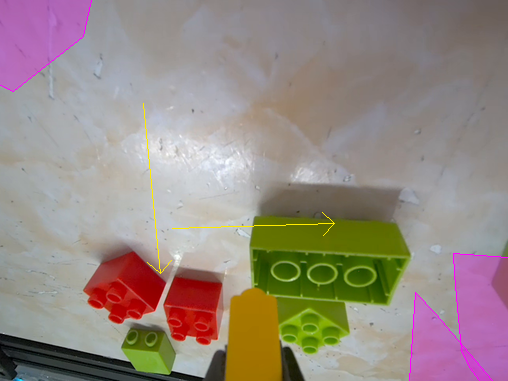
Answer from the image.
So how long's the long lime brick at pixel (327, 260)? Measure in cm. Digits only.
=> 6.4
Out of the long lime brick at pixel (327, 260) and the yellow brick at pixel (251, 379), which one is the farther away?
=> long lime brick
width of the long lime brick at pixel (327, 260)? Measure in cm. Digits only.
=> 3.7
